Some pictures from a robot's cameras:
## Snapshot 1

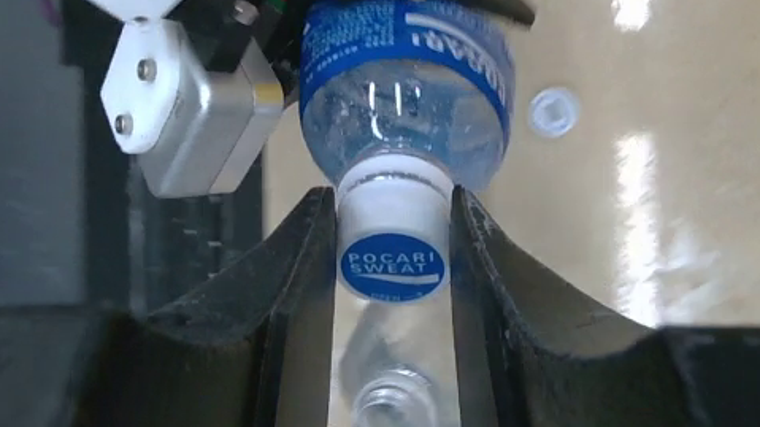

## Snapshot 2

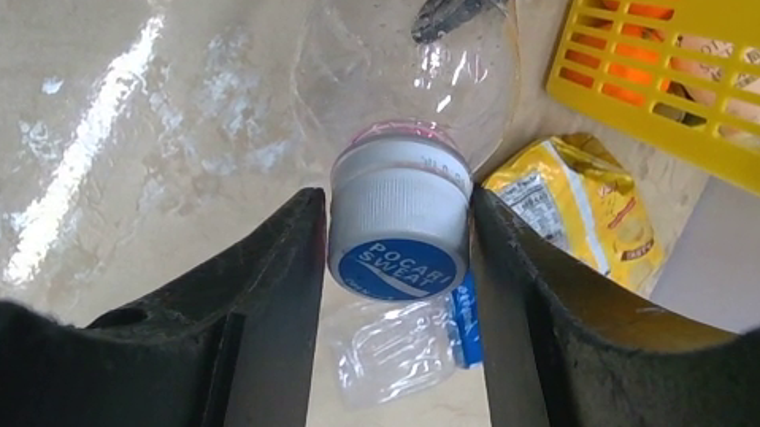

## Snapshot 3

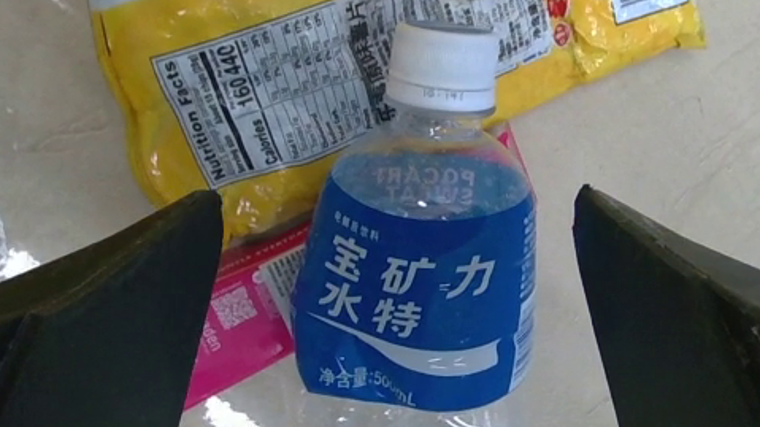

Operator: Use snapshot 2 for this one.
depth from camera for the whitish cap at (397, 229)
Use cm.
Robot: The depth is 12.5 cm.
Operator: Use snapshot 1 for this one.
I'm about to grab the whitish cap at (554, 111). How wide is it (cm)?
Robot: Roughly 2.9 cm.
